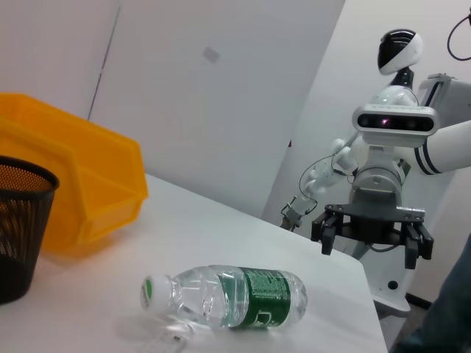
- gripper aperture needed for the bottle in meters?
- Roughly 0.06 meters.
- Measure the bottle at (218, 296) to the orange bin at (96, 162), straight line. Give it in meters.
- Roughly 0.26 meters.
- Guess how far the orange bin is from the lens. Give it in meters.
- Roughly 0.59 meters.
